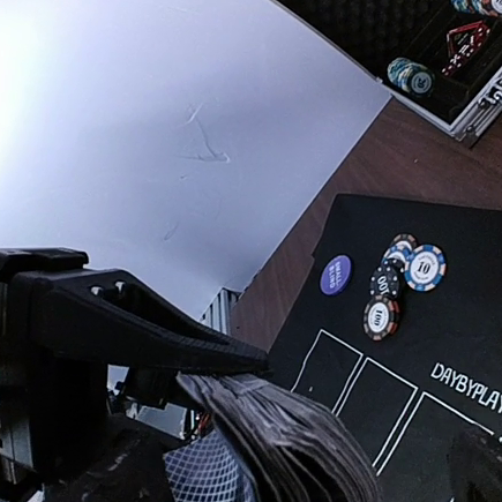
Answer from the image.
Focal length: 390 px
How far does the hand have to reach forward to get level with the purple round disc?

312mm

The purple round disc sideways from the fingers: how far?

38mm to the right

